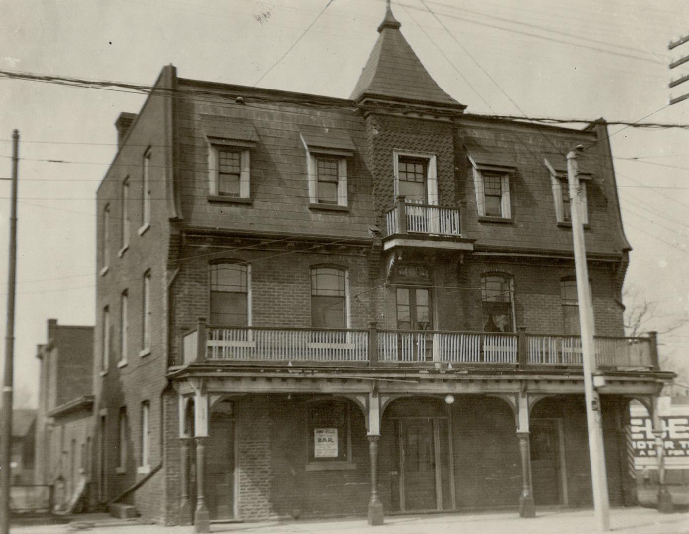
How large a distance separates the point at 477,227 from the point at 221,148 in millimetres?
7932

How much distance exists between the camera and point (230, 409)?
21.3 m

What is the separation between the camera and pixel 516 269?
24844 mm

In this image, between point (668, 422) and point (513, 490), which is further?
point (668, 422)

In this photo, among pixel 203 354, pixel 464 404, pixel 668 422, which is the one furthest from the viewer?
pixel 668 422

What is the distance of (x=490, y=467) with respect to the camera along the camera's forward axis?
23391 millimetres

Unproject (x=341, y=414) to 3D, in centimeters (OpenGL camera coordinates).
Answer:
(-7, -395, -2228)

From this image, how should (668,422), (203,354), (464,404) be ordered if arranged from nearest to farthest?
(203,354) < (464,404) < (668,422)

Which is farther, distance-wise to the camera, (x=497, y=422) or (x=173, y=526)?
(x=497, y=422)

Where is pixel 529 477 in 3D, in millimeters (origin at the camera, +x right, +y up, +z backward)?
(4739, -5411, -21281)

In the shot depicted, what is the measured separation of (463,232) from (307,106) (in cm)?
575

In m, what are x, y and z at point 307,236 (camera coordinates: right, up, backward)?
(-0.99, 0.83, -22.33)

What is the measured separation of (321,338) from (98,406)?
11556mm

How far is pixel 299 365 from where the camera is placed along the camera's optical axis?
2041cm

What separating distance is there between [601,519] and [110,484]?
1546 centimetres

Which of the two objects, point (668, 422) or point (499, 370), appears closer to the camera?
point (499, 370)

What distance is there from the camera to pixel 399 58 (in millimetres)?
25562

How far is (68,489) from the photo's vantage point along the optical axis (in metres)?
33.1

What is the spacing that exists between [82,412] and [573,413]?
17.8m

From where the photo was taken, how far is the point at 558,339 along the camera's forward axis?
2386 cm

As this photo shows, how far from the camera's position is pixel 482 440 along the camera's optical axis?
23484 mm

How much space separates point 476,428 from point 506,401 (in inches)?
74.2

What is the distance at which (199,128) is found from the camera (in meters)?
22.4
